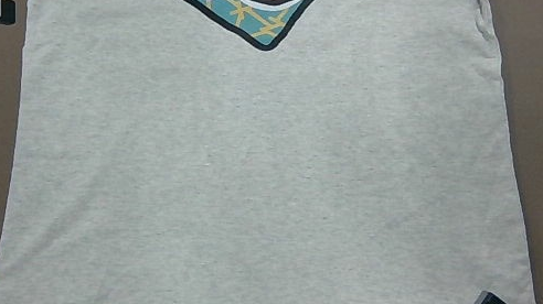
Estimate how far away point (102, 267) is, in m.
0.776
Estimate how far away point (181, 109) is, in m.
0.836
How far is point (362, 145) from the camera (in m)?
0.827
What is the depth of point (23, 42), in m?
0.863
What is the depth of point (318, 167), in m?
0.816
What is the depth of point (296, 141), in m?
0.827
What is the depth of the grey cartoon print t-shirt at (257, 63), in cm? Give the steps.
Edge pixels: (15, 57), (499, 69)
Real size ≈ 53.6 cm
Apparent size = √((499 - 15)² + (69 - 57)²) = 484 px
Focal length ≈ 770 px
Depth = focal length × real size / apparent size = 770 × 53.6 / 484 = 85.3 cm
